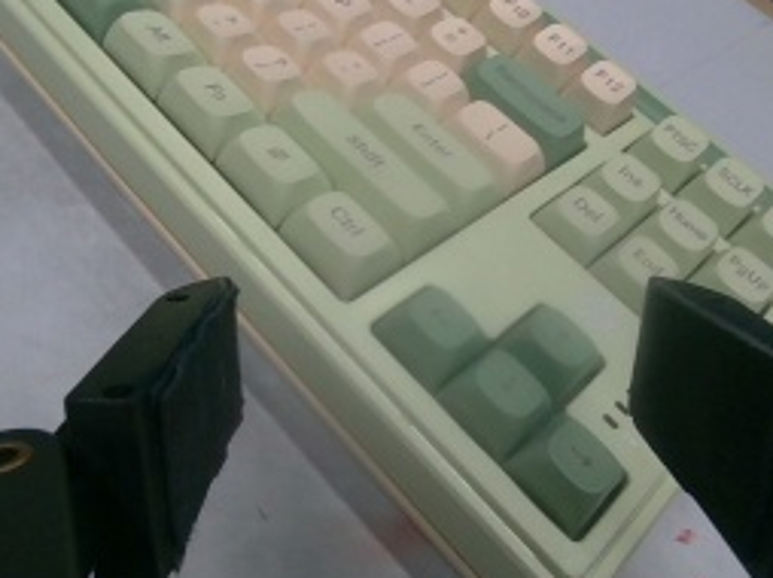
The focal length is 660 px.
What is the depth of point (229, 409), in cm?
9.5
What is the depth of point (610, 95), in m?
0.190
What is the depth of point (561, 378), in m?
0.136
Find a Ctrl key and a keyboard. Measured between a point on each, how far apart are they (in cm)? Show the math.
Ctrl key: at (345, 244), depth: about 13.9 cm
Keyboard: at (394, 153), depth: about 15.8 cm
Gap in the image plane: about 2.6 cm
Depth gap = 15.8 - 13.9 = 1.9 cm
Distance = sqrt(gap in the image plane^2 + depth gap^2) = sqrt(2.6^2 + 1.9^2) = 3.2 cm
